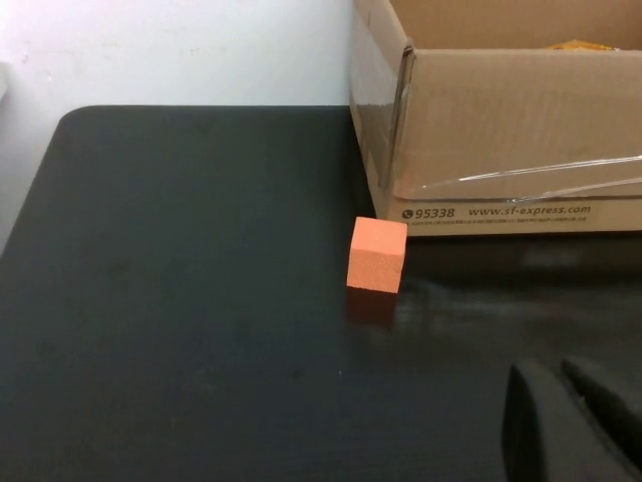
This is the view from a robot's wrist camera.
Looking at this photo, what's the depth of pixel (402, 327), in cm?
Maybe 41 centimetres.
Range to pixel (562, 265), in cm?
Pixel (562, 265) sits about 46 centimetres away.
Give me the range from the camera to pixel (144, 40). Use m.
Looks like 0.58 metres.
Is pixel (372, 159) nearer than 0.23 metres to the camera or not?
no
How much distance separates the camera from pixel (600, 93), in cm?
Estimated at 39 centimetres.
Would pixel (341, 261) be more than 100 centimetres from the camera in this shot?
no
